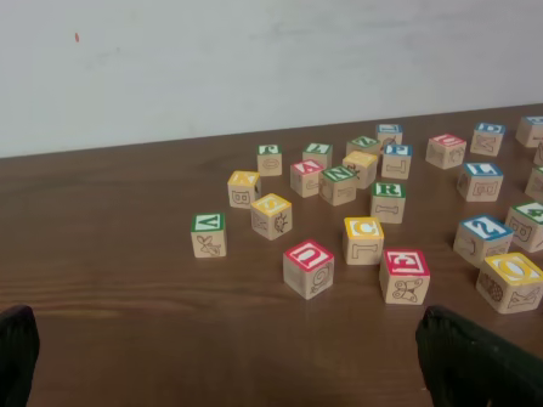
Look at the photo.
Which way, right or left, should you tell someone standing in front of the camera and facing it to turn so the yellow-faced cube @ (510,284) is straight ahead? left
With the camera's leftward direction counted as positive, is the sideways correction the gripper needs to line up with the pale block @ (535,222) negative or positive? negative
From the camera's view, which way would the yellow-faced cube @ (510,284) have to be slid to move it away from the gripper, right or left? right
